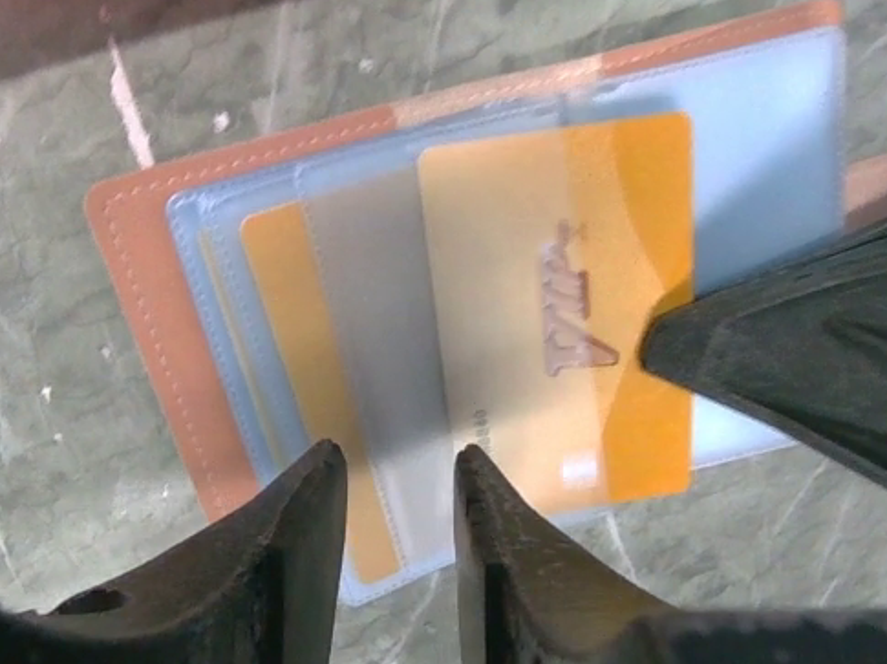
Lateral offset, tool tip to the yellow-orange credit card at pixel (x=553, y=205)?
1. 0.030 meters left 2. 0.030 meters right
2
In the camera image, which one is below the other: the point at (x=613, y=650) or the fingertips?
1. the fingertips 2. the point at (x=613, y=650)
2
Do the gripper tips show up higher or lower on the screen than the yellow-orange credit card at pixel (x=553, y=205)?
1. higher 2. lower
2
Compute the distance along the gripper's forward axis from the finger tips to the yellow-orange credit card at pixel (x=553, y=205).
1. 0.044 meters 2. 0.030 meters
1
